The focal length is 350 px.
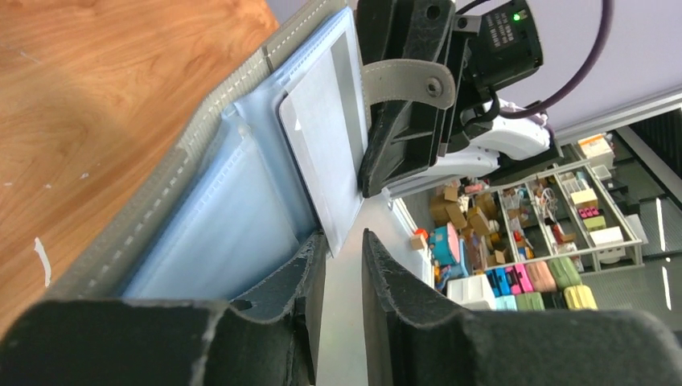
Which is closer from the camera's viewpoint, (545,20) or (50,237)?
(50,237)

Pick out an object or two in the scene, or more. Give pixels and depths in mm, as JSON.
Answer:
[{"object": "whitish credit card", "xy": [326, 153], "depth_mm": 130}]

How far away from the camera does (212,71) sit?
43.7 cm

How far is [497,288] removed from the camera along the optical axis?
3.933 metres

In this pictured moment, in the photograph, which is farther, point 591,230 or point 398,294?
point 591,230

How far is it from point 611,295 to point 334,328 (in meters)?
4.562

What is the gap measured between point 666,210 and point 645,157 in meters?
0.759

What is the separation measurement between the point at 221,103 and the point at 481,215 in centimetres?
448.8

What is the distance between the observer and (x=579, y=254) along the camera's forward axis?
3823mm

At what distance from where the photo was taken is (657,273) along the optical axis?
3.734 m

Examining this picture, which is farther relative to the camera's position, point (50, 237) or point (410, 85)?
point (50, 237)

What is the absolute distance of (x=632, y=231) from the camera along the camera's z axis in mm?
3804

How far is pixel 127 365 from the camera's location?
1.18 inches

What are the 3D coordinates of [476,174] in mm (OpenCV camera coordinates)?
(204, -36, 549)

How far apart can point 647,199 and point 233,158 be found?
209.78 inches

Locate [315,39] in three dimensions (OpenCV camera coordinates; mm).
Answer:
(-10, -51, 113)

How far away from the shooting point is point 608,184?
170.15 inches

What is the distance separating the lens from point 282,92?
9.7cm
